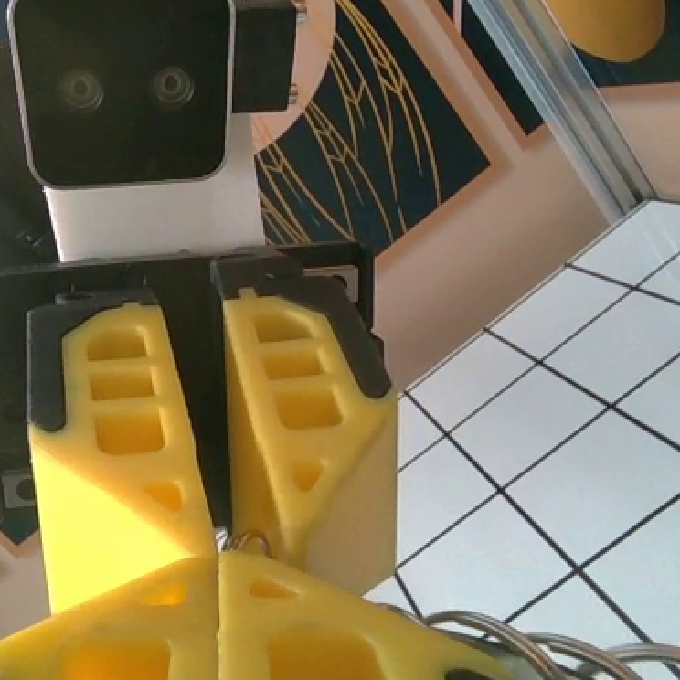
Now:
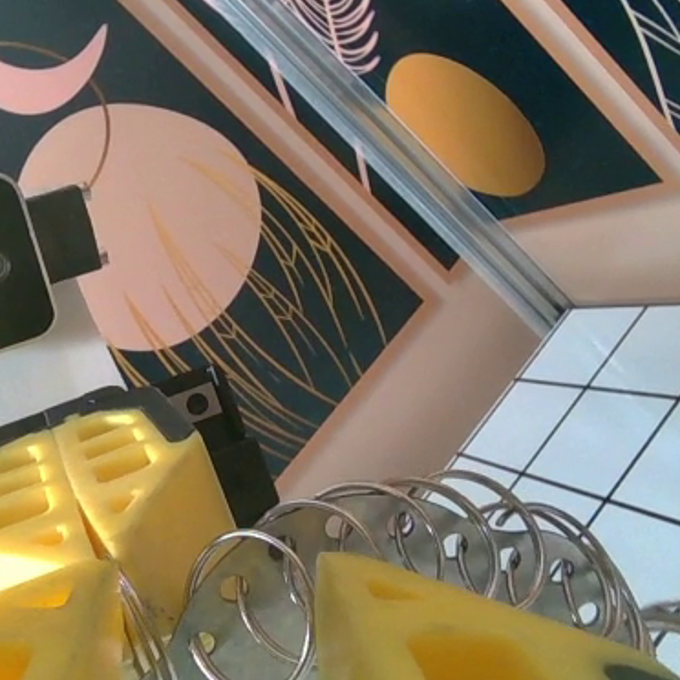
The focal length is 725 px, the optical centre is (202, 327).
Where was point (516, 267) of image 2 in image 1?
[603, 144]
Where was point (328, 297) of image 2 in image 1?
[388, 143]
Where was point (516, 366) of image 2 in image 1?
[572, 250]
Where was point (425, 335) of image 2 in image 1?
[483, 201]
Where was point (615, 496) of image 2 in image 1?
[621, 404]
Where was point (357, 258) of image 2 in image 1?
[429, 106]
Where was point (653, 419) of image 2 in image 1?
out of view
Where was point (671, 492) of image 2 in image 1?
[679, 412]
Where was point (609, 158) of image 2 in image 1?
out of view
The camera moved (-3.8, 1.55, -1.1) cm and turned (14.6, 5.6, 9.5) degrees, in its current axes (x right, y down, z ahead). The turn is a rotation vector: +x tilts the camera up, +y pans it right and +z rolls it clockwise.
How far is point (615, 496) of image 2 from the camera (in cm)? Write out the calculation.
Same point in image 1: (621, 404)
Lens distortion: small
Without the rotation = (621, 404) rotated by (-14.6, -5.6, -9.5) degrees = (571, 524)
Shift in x = 571 - 615 = -44 px
Pixels from centre = 571 - 202 = 369 px
Depth = (focal length * move right - pixels from centre * move ahead) / shift = (725 * (-3.8) - 369 * (-1.1)) / (-44) = (-2755 - (-405.9)) / (-44) = -2349.1 / (-44) = 53.4 cm
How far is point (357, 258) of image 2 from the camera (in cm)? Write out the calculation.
Same point in image 1: (429, 106)
Lens distortion: small
Without the rotation = (429, 106) rotated by (-14.6, -5.6, -9.5) degrees = (323, 273)
Shift in x = 323 - 357 = -34 px
Pixels from centre = 323 - 202 = 121 px
Depth = (focal length * move right - pixels from centre * move ahead) / shift = (725 * (-3.8) - 121 * (-1.1)) / (-34) = (-2755 - (-133.1)) / (-34) = -2621.9 / (-34) = 77.1 cm
